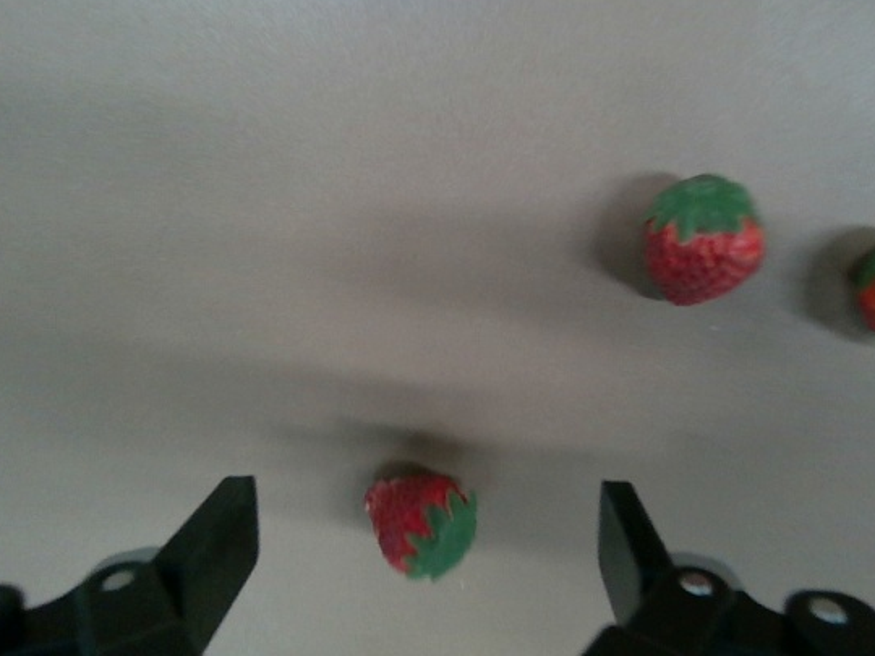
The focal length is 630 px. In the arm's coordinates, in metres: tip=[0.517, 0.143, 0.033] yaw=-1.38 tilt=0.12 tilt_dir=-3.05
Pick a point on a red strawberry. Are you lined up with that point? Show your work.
Red strawberry: pixel (423, 517)
Where the gripper would land: (442, 423)
Gap right in the image ≈ -0.005 m
Gap up in the image ≈ -0.020 m
Image right, in the arm's axes = (cos(yaw), sin(yaw)) = (cos(-1.38), sin(-1.38)) = (0.190, -0.982)
Image up, in the arm's axes = (-sin(yaw), cos(yaw)) = (0.982, 0.190)
Move = gap right * image right + gap up * image up = -0.005 * (0.190, -0.982) + (-0.020) * (0.982, 0.190) = (-0.021, 0.001) m
Goal = tip + move = (0.517, 0.143) + (-0.021, 0.001) = (0.496, 0.144) m
Length of the move = sqrt((-0.021)^2 + 0.001^2) = 0.021 m
Lined up (within 0.02 m)? 0.021 >= 0.02, so no
